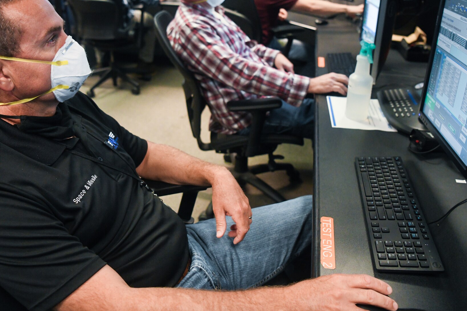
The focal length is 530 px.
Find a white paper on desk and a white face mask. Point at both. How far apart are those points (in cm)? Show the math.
White paper on desk: pixel (348, 123), depth ≈ 150.0 cm
White face mask: pixel (69, 70), depth ≈ 121.7 cm
Difference in the image plane ≈ 70.7 cm
Depth difference = 150.0 − 121.7 = 28.3 cm
Total distance = √(difference in the image plane² + depth difference²) = √(70.7² + 28.3²) = 76.2 cm
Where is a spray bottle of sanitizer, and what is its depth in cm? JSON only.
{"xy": [360, 84], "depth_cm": 151.3}
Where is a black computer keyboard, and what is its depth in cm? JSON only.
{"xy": [395, 217], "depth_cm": 111.8}
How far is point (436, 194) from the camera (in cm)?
121.1
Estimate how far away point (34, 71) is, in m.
1.16
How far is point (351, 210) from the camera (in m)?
1.16
